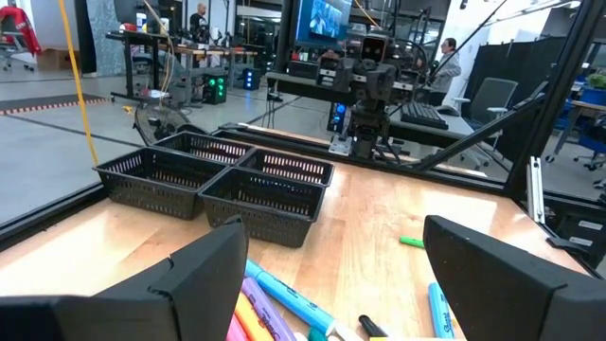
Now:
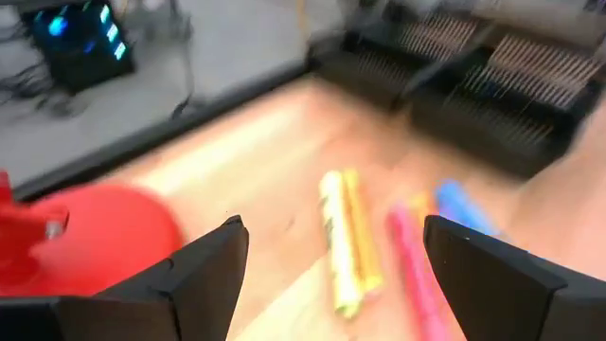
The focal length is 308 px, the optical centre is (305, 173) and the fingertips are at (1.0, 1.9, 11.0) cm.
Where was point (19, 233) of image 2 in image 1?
out of view
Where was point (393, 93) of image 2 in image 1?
[190, 196]
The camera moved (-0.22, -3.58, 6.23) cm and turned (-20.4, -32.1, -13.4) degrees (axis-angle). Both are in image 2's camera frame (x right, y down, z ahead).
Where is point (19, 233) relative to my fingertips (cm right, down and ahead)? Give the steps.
Match in image 1: out of view, so can't triangulate
Depth by eye: about 18.8 cm
Right of the camera: about -17.7 cm
Down from the camera: about 3.7 cm
Offset = (right, down, depth) - fingertips = (-17.7, 3.7, 18.8) - (1.0, 1.9, 11.0) = (-18.7, 1.8, 7.8) cm
Between the fingers? no
